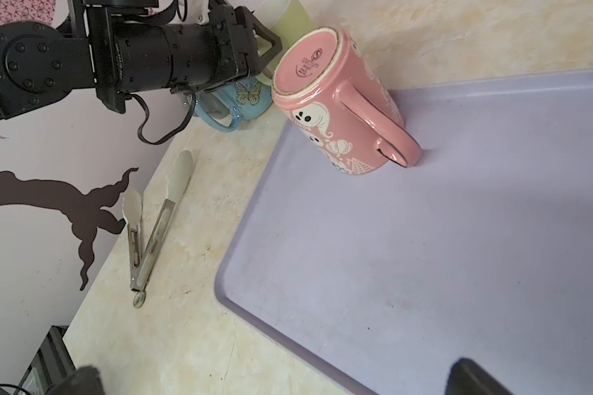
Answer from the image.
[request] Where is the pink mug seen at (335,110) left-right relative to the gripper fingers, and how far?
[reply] From here, 4.9 cm to the right.
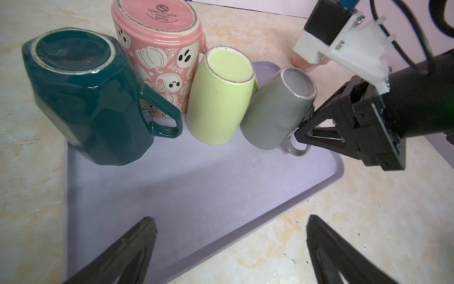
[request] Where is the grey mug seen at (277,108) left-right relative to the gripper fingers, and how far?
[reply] From here, 6.0 cm to the right.
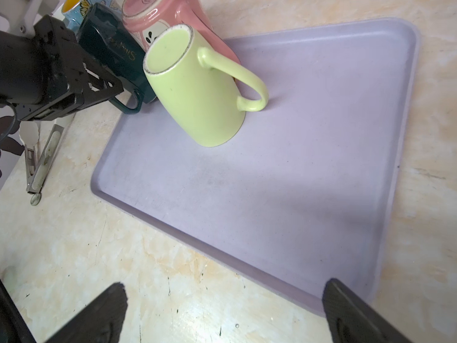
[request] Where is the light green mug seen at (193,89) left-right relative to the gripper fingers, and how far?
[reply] From here, 3.2 cm to the left.
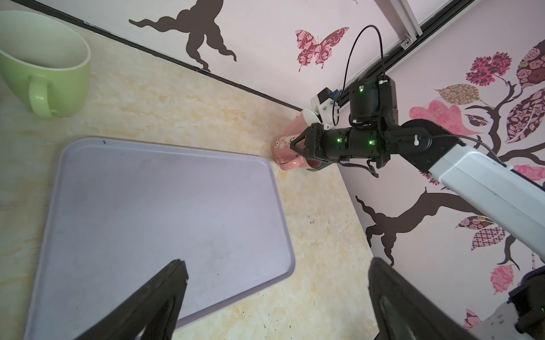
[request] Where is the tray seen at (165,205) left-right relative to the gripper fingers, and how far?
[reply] From here, 18.2 cm to the left.
